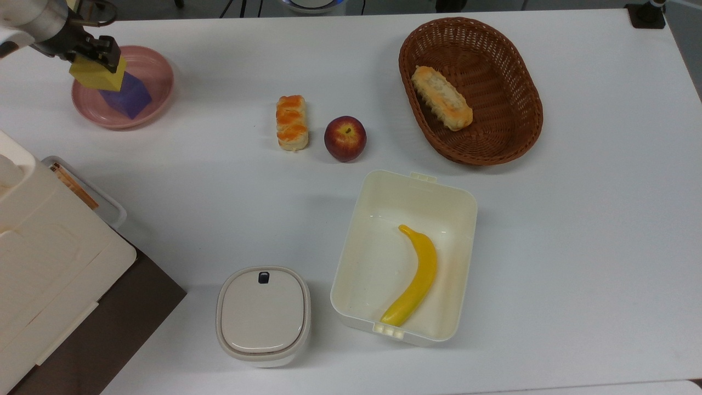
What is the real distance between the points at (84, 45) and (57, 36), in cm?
5.8
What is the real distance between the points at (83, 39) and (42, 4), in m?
0.11
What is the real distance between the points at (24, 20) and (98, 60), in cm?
17.6
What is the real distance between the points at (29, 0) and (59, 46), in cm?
10.5
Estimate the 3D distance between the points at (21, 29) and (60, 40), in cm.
6.2
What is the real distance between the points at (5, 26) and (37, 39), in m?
0.04
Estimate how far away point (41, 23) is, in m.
0.64
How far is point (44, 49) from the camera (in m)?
0.71
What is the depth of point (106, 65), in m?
0.82
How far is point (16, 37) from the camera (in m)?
0.65
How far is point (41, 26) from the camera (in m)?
0.65
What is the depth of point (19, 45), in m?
0.66
